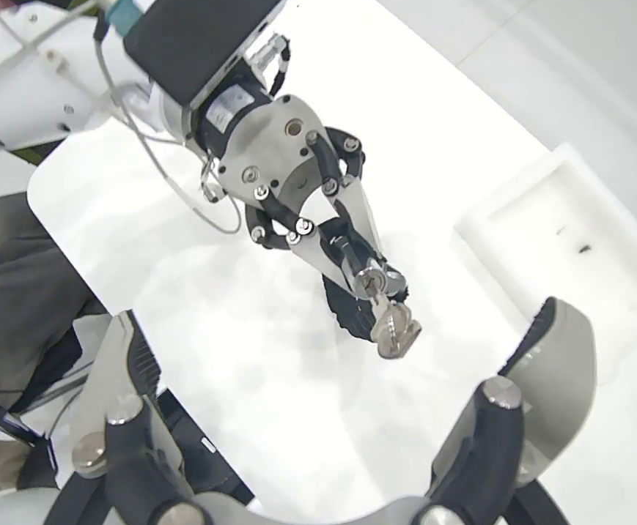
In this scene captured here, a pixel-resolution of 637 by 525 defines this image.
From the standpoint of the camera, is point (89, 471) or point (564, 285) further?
point (564, 285)

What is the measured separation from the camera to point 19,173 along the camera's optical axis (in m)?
1.290

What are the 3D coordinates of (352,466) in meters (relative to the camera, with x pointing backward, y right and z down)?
(-0.427, 0.041, 0.263)

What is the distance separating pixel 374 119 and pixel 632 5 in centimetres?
140.9

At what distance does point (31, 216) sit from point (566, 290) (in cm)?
87.4

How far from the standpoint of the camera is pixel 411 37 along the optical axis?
1.690ft

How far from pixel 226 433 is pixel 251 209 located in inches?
13.84

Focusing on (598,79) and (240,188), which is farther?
(598,79)

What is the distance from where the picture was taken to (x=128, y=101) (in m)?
0.259

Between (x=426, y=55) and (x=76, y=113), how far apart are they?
45.2 cm

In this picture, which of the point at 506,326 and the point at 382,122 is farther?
the point at 382,122

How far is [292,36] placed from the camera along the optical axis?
0.532 metres

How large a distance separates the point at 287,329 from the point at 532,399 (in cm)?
40.5

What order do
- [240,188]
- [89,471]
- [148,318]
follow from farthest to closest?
[148,318], [240,188], [89,471]

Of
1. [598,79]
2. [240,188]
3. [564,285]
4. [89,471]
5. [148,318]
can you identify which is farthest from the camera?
[598,79]

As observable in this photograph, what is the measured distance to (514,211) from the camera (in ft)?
1.462

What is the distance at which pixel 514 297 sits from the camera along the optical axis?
1.426 feet

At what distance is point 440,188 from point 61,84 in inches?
16.22

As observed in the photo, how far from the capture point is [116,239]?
50.9 cm

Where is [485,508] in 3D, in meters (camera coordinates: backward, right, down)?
(-0.060, 0.032, 0.047)

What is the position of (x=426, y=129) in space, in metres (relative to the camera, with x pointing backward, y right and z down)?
(-0.492, 0.147, -0.184)

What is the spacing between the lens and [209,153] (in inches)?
10.16

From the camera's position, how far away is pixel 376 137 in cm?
49.7
